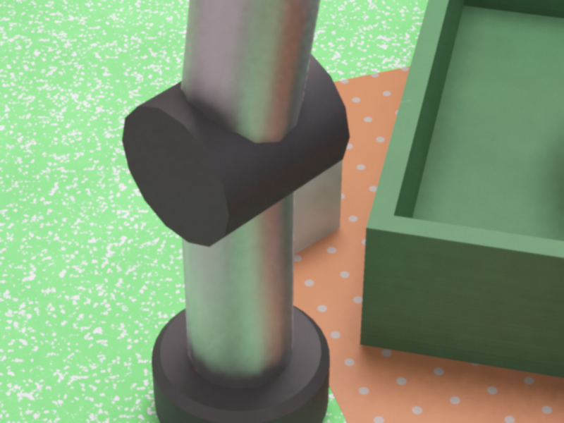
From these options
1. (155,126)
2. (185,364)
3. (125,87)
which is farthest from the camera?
(125,87)

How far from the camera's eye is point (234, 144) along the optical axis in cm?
56.5

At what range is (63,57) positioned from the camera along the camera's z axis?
903 mm

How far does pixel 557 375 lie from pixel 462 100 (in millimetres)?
208

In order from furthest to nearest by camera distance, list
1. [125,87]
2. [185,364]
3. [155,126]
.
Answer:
[125,87], [185,364], [155,126]

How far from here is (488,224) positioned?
790mm

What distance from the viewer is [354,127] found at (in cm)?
85.4

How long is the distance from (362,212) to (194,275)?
0.621 ft

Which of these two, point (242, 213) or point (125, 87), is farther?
point (125, 87)

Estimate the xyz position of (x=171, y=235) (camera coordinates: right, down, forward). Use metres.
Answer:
(-0.056, 0.012, 0.788)

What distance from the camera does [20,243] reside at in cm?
78.3

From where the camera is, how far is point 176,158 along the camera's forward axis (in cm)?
57.5

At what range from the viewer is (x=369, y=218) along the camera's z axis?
2.248 ft

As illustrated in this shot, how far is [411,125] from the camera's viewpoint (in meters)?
0.735

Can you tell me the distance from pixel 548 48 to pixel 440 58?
0.115m

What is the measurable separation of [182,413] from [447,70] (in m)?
0.310

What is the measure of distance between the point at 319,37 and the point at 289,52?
0.380 meters

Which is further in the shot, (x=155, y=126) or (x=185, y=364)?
(x=185, y=364)

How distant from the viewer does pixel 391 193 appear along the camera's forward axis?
2.289 feet

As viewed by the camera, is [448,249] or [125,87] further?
[125,87]

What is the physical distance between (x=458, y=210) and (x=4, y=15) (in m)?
0.317

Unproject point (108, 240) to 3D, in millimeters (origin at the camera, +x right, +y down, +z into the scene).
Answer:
(-88, 15, 785)

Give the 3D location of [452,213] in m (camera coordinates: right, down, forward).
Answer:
(0.088, 0.001, 0.796)
